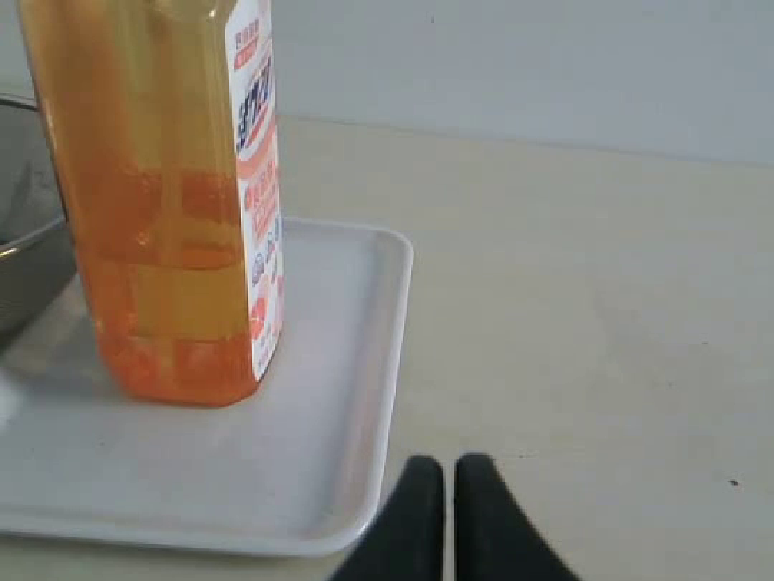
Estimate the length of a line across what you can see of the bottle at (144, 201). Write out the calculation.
Actual span ≈ 9.0 cm
Endpoints: (66, 205), (278, 195)
Apparent span = sqrt((278 - 66)^2 + (205 - 195)^2) = 212 px
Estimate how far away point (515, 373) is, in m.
0.404
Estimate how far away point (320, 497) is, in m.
0.321
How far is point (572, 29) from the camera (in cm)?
60.7
